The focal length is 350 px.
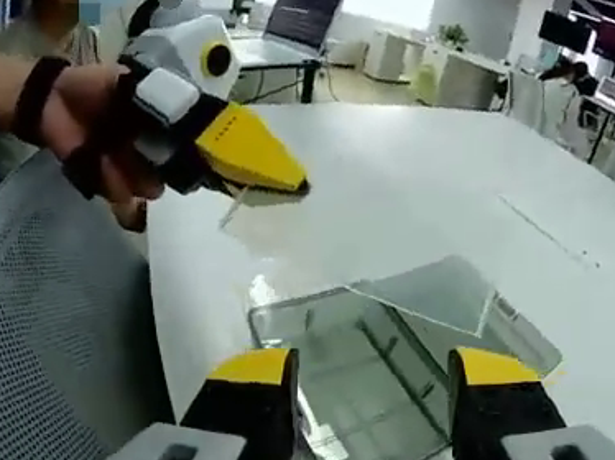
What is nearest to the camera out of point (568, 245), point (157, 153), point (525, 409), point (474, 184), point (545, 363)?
point (525, 409)

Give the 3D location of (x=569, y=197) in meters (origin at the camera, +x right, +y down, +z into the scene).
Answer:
(0.584, -0.060, 0.615)

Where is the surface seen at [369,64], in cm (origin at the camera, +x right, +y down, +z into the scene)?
(81.5, -230.4, 439.5)

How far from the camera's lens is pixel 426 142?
2.457 ft

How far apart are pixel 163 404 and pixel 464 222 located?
0.464 metres

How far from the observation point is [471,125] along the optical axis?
93.5cm

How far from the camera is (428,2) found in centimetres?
419.3

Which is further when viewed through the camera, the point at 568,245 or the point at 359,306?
the point at 568,245

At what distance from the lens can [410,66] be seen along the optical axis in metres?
4.187

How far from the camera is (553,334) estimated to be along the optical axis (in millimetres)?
314

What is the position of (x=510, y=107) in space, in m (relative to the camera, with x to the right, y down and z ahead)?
(1.382, -0.833, 1.978)

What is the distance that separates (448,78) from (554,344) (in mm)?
3964

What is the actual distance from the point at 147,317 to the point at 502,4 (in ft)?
22.223

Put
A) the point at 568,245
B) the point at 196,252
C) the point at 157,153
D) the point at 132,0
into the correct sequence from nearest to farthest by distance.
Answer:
1. the point at 157,153
2. the point at 196,252
3. the point at 568,245
4. the point at 132,0

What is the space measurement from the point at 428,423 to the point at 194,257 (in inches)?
11.37

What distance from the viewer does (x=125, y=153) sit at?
0.190 meters

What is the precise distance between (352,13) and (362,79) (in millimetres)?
992

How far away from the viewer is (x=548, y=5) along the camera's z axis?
3.849m

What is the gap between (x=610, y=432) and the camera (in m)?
0.197

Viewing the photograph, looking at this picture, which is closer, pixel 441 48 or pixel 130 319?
pixel 130 319

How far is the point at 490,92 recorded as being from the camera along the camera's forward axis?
3691 millimetres

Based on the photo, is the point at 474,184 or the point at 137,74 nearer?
the point at 137,74

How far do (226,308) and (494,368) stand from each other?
0.278 metres
